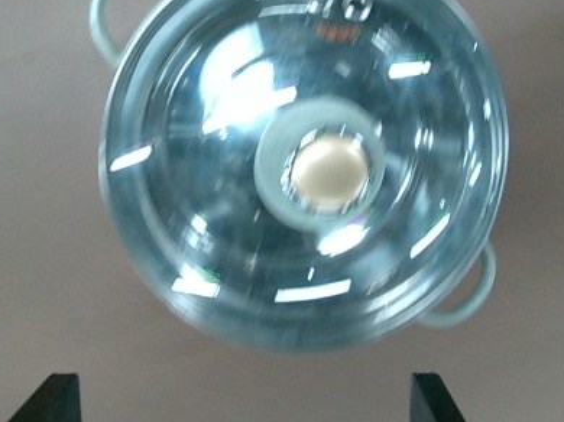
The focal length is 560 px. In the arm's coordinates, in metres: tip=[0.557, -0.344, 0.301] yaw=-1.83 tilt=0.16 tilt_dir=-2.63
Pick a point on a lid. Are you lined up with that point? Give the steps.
Lid: pixel (304, 146)
Spot straight below the gripper: (228, 177)
Error right in the picture ≈ 0.037 m
Error up in the picture ≈ 0.050 m
Picture right, in the arm's axes = (cos(yaw), sin(yaw)) = (cos(-1.83), sin(-1.83)) = (-0.256, -0.967)
Picture up, in the arm's axes = (-sin(yaw), cos(yaw)) = (0.967, -0.256)
Move = error right × picture right + error up × picture up = 0.037 × (-0.256, -0.967) + 0.050 × (0.967, -0.256) = (0.039, -0.049) m
Target = tip + move = (0.557, -0.344) + (0.039, -0.049) = (0.596, -0.393) m
Length of the move = √(0.039² + (-0.049)²) = 0.063 m
Lined up (within 0.02 m)? 0.063 ≥ 0.02, so no
